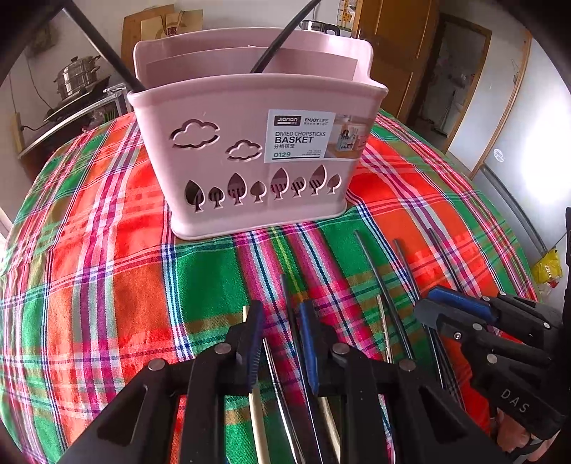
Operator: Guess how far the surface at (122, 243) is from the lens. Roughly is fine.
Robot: Roughly 0.14 meters.
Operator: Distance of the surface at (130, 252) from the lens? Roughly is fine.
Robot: Roughly 0.14 meters.
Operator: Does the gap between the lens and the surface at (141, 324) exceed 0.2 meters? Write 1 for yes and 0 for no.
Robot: 0
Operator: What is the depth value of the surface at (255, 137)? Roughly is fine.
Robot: Roughly 0.11 meters.
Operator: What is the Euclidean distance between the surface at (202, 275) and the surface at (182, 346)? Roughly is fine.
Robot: Roughly 0.05 meters.
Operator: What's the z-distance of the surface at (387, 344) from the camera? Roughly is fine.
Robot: Roughly 0.12 meters.
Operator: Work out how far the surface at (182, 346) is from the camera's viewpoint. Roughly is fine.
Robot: Roughly 0.11 meters.
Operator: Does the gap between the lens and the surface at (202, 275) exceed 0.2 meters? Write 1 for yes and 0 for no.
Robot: 0
